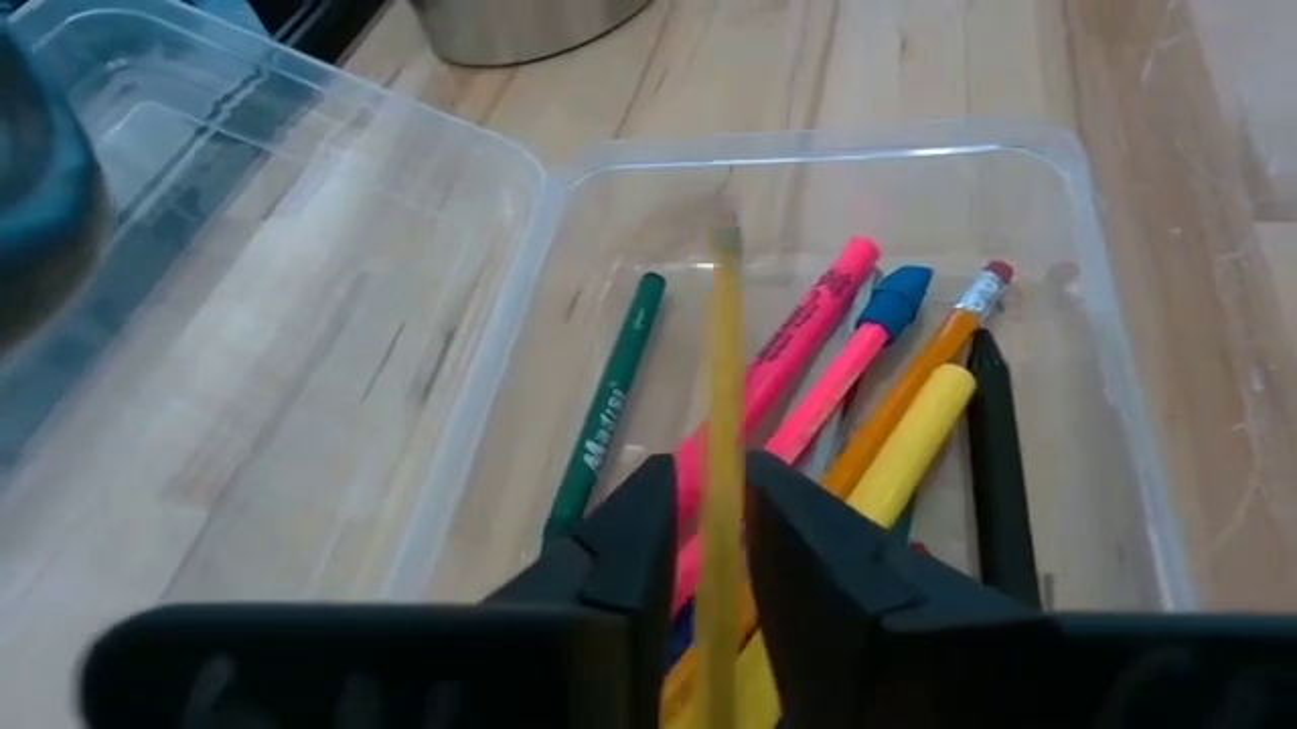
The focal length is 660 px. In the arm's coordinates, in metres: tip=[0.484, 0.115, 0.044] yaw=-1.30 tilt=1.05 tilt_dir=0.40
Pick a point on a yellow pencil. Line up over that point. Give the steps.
Yellow pencil: pixel (726, 495)
Going straight down, the gripper lands at: (745, 582)
Gap right in the image ≈ 0.001 m
Gap up in the image ≈ 0.006 m
Image right, in the arm's axes = (cos(yaw), sin(yaw)) = (cos(-1.30), sin(-1.30)) = (0.267, -0.964)
Image up, in the arm's axes = (-sin(yaw), cos(yaw)) = (0.964, 0.267)
Move = gap right · image right + gap up · image up = 0.001 · (0.267, -0.964) + 0.006 · (0.964, 0.267) = (0.006, 0.001) m
Goal = tip + move = (0.484, 0.115) + (0.006, 0.001) = (0.490, 0.116) m
Distance to move = √(0.006² + 0.001²) = 0.006 m
Lined up already (within 0.02 m)? 0.006 < 0.02, so yes
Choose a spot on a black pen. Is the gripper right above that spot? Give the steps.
Black pen: pixel (1006, 553)
Going straight down, the gripper lands at: (745, 582)
Gap right in the image ≈ 0.051 m
Gap up in the image ≈ -0.002 m
Image right, in the arm's axes = (cos(yaw), sin(yaw)) = (cos(-1.30), sin(-1.30)) = (0.267, -0.964)
Image up, in the arm's axes = (-sin(yaw), cos(yaw)) = (0.964, 0.267)
Move = gap right · image right + gap up · image up = 0.051 · (0.267, -0.964) + (-0.002) · (0.964, 0.267) = (0.012, -0.050) m
Goal = tip + move = (0.484, 0.115) + (0.012, -0.050) = (0.496, 0.065) m
Distance to move = √(0.012² + (-0.050)²) = 0.051 m
Lined up (within 0.02 m)? 0.051 ≥ 0.02, so no
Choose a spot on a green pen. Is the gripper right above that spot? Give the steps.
Green pen: pixel (592, 446)
Going straight down, the gripper lands at: (745, 582)
Gap right in the image ≈ -0.033 m
Gap up in the image ≈ 0.034 m
Image right, in the arm's axes = (cos(yaw), sin(yaw)) = (cos(-1.30), sin(-1.30)) = (0.267, -0.964)
Image up, in the arm's axes = (-sin(yaw), cos(yaw)) = (0.964, 0.267)
Move = gap right · image right + gap up · image up = -0.033 · (0.267, -0.964) + 0.034 · (0.964, 0.267) = (0.024, 0.041) m
Goal = tip + move = (0.484, 0.115) + (0.024, 0.041) = (0.508, 0.156) m
Distance to move = √(0.024² + 0.041²) = 0.048 m
Lined up (within 0.02 m)? 0.048 ≥ 0.02, so no
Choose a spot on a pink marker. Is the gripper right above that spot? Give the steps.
Pink marker: pixel (888, 312)
Going straight down, the gripper lands at: (745, 582)
Gap right in the image ≈ 0.041 m
Gap up in the image ≈ 0.056 m
Image right, in the arm's axes = (cos(yaw), sin(yaw)) = (cos(-1.30), sin(-1.30)) = (0.267, -0.964)
Image up, in the arm's axes = (-sin(yaw), cos(yaw)) = (0.964, 0.267)
Move = gap right · image right + gap up · image up = 0.041 · (0.267, -0.964) + 0.056 · (0.964, 0.267) = (0.065, -0.025) m
Goal = tip + move = (0.484, 0.115) + (0.065, -0.025) = (0.549, 0.090) m
Distance to move = √(0.065² + (-0.025)²) = 0.070 m
Lined up (within 0.02 m)? 0.070 ≥ 0.02, so no
